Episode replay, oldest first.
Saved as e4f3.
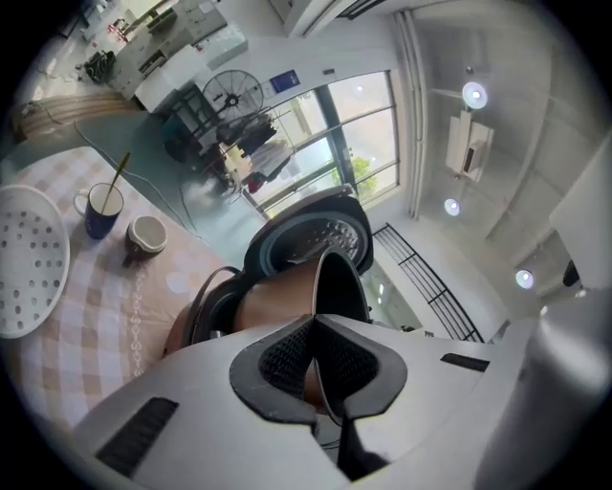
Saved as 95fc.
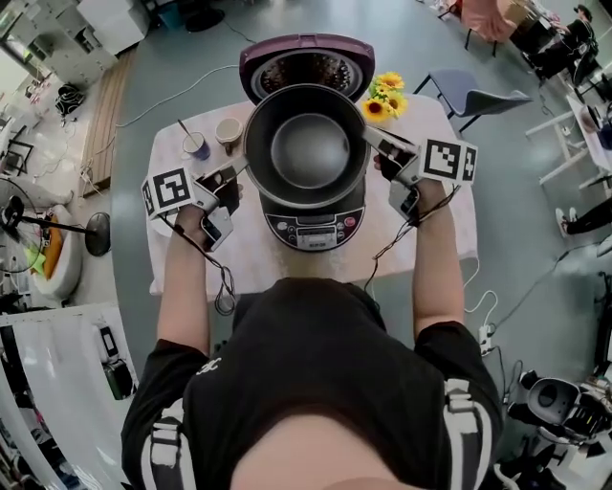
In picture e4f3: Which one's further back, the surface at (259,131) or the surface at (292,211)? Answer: The surface at (259,131)
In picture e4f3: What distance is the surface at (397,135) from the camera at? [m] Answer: 3.04 m
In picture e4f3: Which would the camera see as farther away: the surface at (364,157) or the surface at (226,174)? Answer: The surface at (364,157)
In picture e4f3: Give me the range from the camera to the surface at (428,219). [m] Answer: 4.45 m
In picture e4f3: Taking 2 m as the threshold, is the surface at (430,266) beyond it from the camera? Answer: Yes
